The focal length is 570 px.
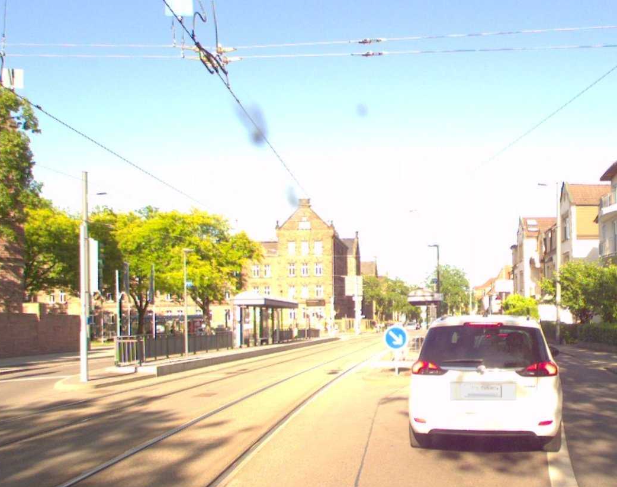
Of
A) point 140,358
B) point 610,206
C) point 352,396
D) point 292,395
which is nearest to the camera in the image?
point 352,396

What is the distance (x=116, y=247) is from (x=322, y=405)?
49.5 metres

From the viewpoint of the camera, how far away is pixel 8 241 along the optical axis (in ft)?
125

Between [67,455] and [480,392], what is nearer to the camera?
[480,392]

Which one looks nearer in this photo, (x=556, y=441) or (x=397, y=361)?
(x=556, y=441)

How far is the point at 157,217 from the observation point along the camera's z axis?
59740 millimetres

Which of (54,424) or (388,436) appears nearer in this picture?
(388,436)

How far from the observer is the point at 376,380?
1442 centimetres

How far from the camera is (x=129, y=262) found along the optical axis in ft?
189

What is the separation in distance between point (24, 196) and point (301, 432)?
112ft

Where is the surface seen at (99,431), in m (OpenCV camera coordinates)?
(-2.96, 2.81, 9.28)

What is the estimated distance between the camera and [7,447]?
845cm

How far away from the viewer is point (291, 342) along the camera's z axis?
137ft

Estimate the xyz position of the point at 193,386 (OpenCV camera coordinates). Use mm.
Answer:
(-2791, 3697, 15700)

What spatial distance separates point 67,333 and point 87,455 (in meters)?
31.4

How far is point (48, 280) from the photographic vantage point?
66876mm

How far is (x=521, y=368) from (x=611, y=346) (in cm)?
2022

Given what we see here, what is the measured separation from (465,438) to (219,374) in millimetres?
14042

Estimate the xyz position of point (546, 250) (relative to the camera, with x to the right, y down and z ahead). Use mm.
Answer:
(25912, 481, 58495)

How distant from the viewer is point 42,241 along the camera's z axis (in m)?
62.3

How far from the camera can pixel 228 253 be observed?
61222 mm

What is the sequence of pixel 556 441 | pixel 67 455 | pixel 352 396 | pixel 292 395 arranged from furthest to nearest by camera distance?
pixel 292 395
pixel 352 396
pixel 67 455
pixel 556 441

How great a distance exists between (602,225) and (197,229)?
3820cm
